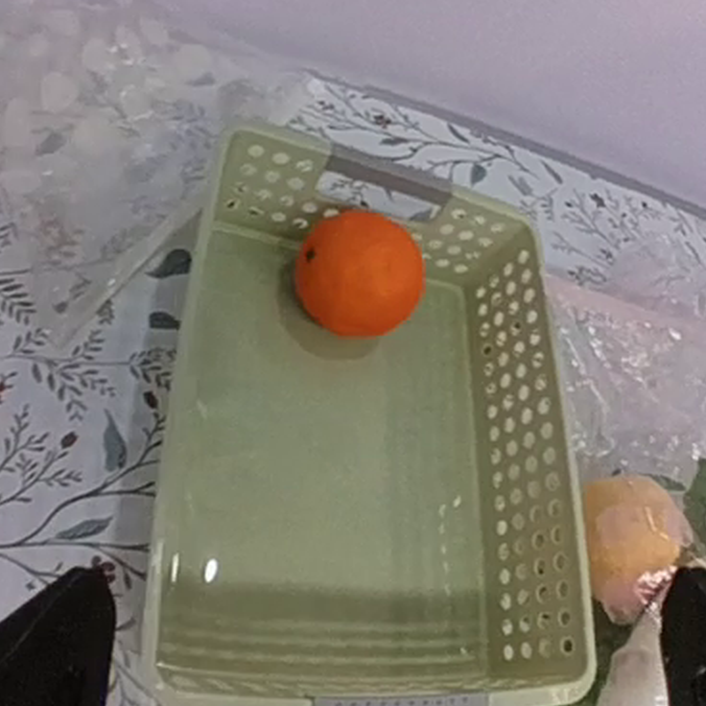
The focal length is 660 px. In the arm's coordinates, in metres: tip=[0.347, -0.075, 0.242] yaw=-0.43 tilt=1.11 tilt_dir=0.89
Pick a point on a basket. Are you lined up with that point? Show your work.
Basket: at (541, 463)
Going straight down, the gripper lands at: (166, 641)
Error right in the image ≈ 0.182 m
Error up in the image ≈ 0.103 m
Image right, in the arm's axes = (cos(yaw), sin(yaw)) = (cos(-0.43), sin(-0.43)) = (0.909, -0.417)
Image up, in the arm's axes = (-sin(yaw), cos(yaw)) = (0.417, 0.909)
Move = error right · image right + error up · image up = 0.182 · (0.909, -0.417) + 0.103 · (0.417, 0.909) = (0.208, 0.018) m
Goal = tip + move = (0.347, -0.075) + (0.208, 0.018) = (0.555, -0.057) m
Distance to move = √(0.208² + 0.018²) = 0.209 m
Lined up (within 0.02 m)? 0.209 ≥ 0.02, so no
